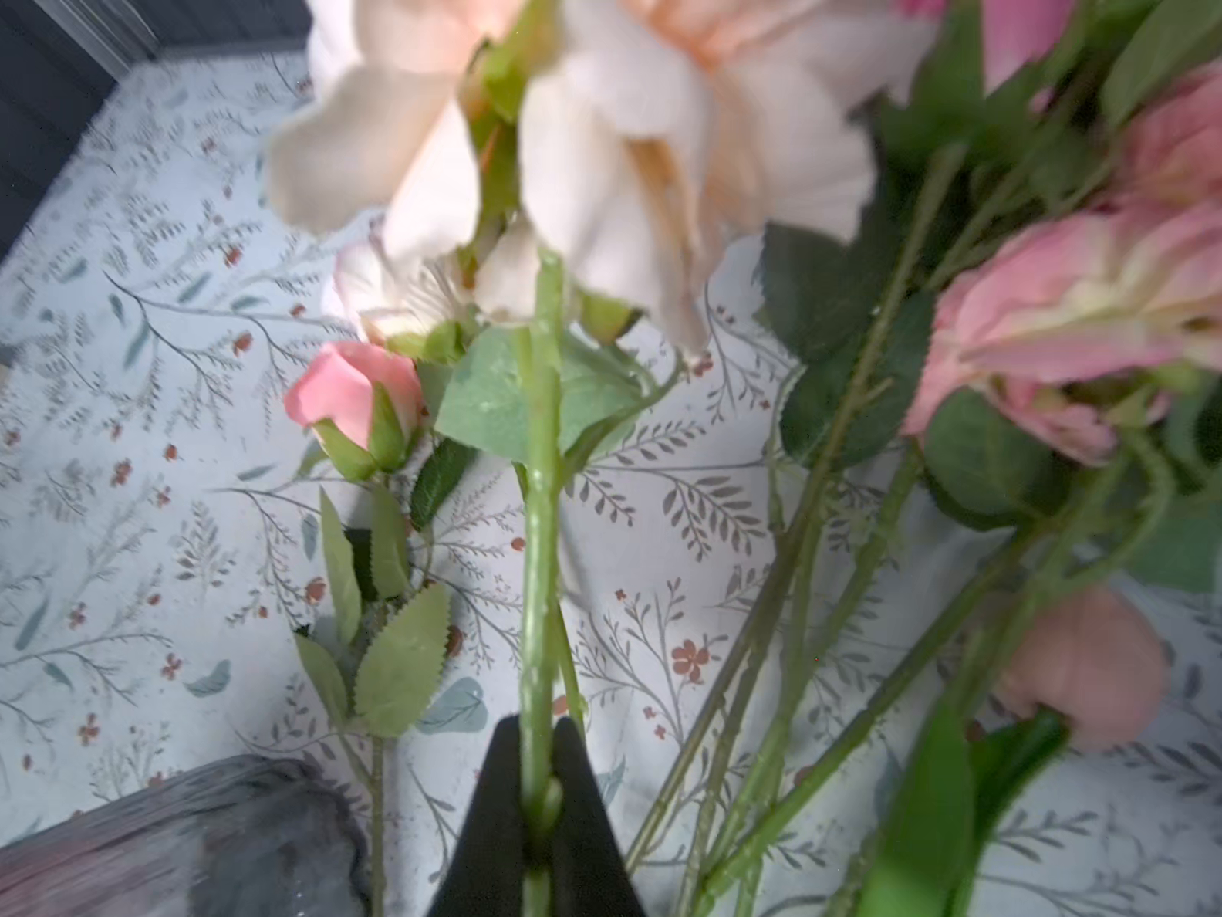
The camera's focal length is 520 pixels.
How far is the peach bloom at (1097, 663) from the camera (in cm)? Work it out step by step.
Actual size ≈ 3.5 cm
Edges: (1066, 716), (1133, 605)
Size in pixels = sqrt((1133 - 1066)^2 + (716 - 605)^2) = 130 px
Depth = focal length * actual size / size in pixels = 520 * 3.5 / 130 = 14.0 cm
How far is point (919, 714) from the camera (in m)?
0.163
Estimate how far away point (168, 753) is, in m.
0.246
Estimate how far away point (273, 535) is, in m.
0.268
